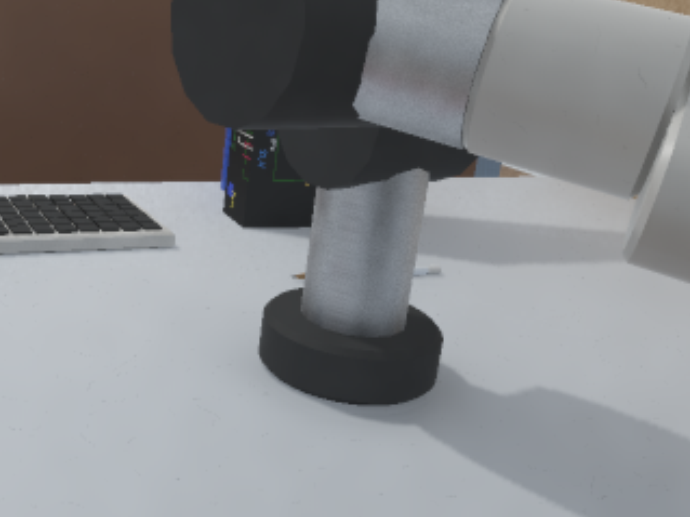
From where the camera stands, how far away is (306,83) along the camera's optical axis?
1.047 feet

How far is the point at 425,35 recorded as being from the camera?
0.324m

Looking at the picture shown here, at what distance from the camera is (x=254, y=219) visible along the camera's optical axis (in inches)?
33.80

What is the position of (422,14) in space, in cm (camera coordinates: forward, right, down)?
(32.4, 2.8, -8.8)

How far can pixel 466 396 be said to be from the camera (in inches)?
22.54

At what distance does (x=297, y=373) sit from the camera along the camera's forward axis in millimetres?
536

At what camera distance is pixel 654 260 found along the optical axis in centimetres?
30.3

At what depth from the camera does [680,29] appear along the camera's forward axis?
12.35 inches

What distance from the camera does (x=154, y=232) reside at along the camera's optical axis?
0.756 m

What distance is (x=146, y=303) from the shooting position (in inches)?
25.02
